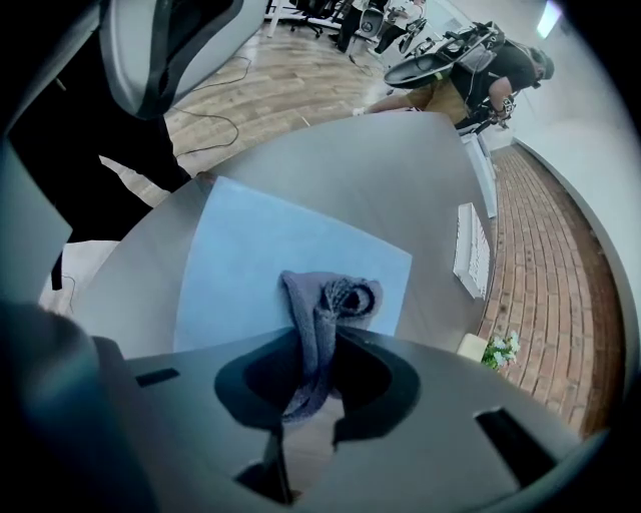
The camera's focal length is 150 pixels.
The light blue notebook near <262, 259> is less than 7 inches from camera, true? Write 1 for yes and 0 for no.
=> 1
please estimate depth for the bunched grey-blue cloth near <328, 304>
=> approximately 4.1 inches
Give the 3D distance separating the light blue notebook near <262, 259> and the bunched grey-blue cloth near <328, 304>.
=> approximately 2.3 inches
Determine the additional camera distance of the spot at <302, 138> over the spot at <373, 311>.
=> approximately 1.0 inches
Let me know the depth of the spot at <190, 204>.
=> approximately 3.7 inches
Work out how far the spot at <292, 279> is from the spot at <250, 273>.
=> approximately 1.2 inches
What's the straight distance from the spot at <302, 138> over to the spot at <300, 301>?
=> approximately 6.0 inches
